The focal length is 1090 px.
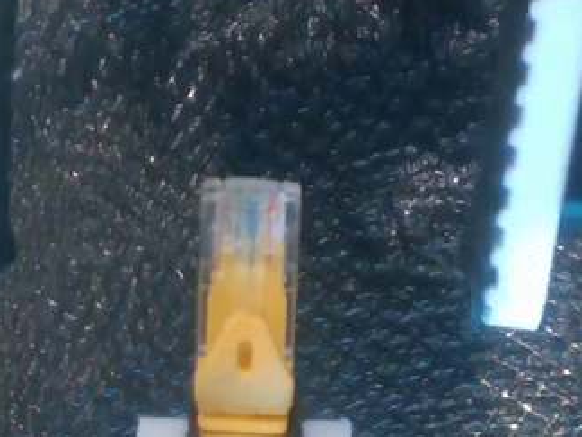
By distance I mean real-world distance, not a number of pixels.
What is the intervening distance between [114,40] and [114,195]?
5.9 centimetres

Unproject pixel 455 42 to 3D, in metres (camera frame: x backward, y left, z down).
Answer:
(-0.398, -0.059, -0.064)

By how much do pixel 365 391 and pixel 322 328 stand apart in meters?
0.027

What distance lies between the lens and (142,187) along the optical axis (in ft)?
1.344

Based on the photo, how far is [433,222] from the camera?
1.298 ft

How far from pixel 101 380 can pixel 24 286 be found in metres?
0.047

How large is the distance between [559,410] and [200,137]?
0.531 ft

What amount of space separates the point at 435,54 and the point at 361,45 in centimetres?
2.7

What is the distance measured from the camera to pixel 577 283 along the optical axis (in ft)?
1.279

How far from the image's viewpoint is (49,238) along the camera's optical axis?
414 mm

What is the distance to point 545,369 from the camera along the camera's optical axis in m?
0.389

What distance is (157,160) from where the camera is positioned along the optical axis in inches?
16.12

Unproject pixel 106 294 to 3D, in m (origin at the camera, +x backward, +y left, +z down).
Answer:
(-0.409, 0.069, 0.028)

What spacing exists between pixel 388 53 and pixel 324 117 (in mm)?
33

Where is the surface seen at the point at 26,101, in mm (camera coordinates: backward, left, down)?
(-418, 102, -45)

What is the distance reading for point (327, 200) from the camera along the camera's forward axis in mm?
400

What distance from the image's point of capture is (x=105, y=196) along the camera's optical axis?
41.2 centimetres

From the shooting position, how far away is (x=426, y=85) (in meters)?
0.399
